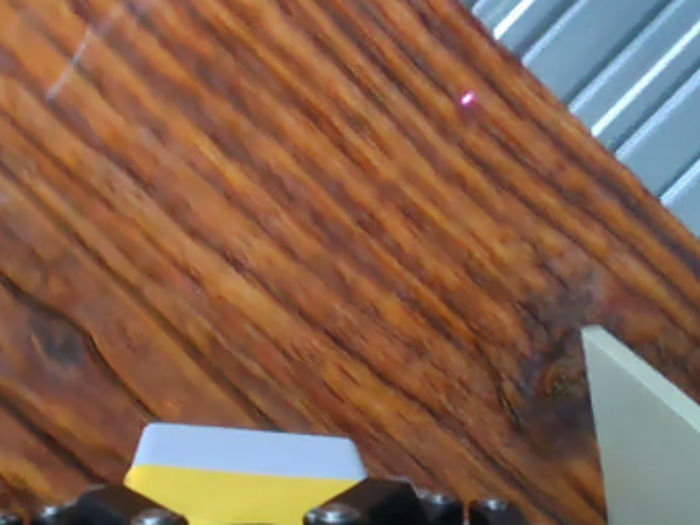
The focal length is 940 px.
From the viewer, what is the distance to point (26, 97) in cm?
47.7

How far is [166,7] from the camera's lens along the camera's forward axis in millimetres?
476

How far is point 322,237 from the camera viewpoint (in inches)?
20.69

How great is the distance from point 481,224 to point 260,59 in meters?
0.156

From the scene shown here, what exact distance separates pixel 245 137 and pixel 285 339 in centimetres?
11.9

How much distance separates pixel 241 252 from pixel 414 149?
0.363 ft

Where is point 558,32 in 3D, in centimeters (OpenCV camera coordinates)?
(11.2, -12.4, 51.8)

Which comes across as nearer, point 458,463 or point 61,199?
point 61,199

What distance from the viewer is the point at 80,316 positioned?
514 mm

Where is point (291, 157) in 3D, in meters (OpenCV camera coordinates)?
(-0.032, -0.057, 0.510)

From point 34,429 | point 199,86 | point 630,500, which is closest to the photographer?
point 199,86

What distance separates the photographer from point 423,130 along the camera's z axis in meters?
0.518

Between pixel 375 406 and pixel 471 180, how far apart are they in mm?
143

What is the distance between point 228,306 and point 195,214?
0.057 metres

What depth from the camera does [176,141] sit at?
0.497 metres

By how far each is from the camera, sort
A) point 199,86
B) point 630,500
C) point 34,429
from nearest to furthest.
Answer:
1. point 199,86
2. point 34,429
3. point 630,500

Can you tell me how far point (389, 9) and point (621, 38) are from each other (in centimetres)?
12.9

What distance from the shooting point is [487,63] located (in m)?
0.515

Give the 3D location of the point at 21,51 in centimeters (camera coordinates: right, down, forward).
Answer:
(-16.8, -10.8, 47.0)

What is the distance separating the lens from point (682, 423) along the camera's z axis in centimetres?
46.4

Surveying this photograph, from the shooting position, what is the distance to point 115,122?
0.488m

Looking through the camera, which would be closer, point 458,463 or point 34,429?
point 34,429

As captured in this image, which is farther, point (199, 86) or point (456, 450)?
point (456, 450)
